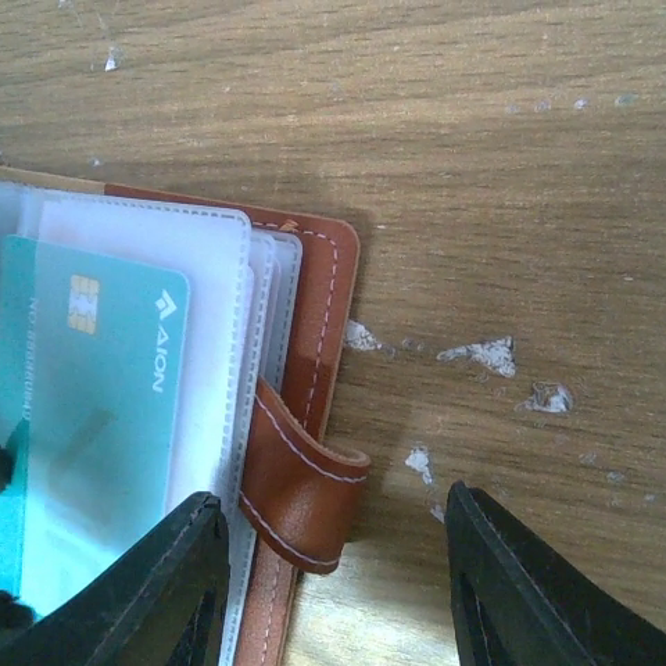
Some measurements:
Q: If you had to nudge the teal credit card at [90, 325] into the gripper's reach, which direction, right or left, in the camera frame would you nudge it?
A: right
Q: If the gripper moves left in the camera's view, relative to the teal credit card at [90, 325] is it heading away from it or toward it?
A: toward it
